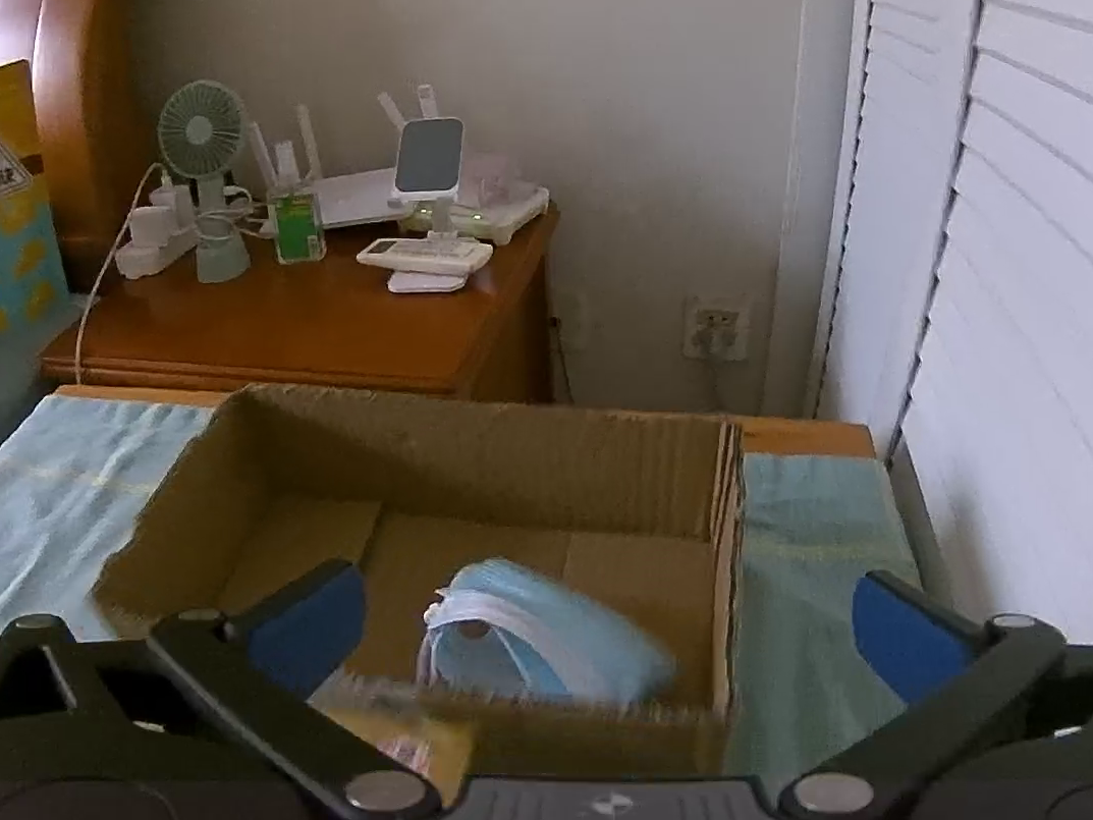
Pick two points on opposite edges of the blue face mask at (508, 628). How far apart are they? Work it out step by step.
Physical size ≈ 8.9 cm
Endpoints: (423, 615), (666, 653)
Size in pixels = √((666 - 423)² + (653 - 615)²) = 246 px
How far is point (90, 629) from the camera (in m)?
0.290
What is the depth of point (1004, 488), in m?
0.281
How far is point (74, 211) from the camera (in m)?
0.734
